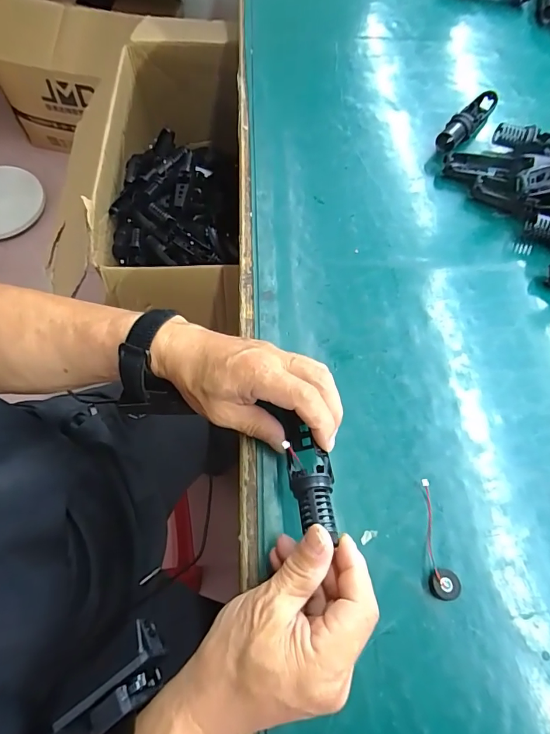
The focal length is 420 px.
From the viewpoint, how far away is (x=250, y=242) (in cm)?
43.7

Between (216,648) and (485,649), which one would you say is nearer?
(216,648)

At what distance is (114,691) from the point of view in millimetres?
249

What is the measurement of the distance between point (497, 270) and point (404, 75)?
0.318 meters

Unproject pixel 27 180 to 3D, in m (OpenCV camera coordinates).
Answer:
(-0.760, -0.570, 1.274)

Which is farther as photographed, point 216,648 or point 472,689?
point 472,689

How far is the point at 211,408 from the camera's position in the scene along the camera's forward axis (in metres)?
0.315

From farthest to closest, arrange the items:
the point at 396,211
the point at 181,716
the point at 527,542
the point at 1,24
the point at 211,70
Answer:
1. the point at 1,24
2. the point at 211,70
3. the point at 396,211
4. the point at 527,542
5. the point at 181,716

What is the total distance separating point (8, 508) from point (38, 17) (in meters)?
1.435

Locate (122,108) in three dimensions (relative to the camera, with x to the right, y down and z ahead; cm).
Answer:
(-26.9, -45.4, 73.2)

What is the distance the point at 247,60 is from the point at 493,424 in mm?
527

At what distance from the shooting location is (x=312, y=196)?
0.461 m

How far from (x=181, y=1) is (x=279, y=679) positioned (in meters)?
1.776

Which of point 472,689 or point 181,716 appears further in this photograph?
point 472,689

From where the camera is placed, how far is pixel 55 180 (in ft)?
4.838

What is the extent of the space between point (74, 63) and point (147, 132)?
1.649 ft

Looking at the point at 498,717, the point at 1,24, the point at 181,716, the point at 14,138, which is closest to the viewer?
the point at 181,716

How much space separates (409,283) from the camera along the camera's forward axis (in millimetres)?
421

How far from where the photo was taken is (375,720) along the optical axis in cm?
28.3

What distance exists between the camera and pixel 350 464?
0.349 m

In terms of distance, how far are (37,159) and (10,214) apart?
0.303 meters

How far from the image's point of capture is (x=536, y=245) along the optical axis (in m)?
0.453

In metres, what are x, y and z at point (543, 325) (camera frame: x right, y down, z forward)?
(0.269, -0.041, 0.416)
